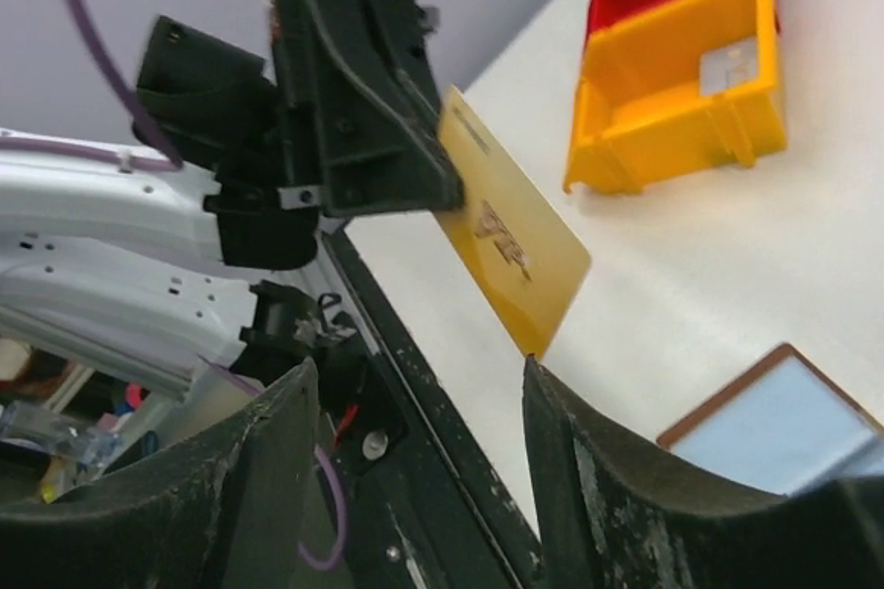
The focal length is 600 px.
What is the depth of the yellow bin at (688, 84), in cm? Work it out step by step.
True size ≈ 13.3 cm
Opposite edges: (652, 9), (690, 171)
Size in the image = √((690 − 652)² + (171 − 9)²) = 166 px
Distance = focal length × true size ÷ size in the image = 600 × 13.3 ÷ 166 = 48.1 cm
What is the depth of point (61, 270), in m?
0.43
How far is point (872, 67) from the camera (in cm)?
42.4
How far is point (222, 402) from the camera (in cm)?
76.9
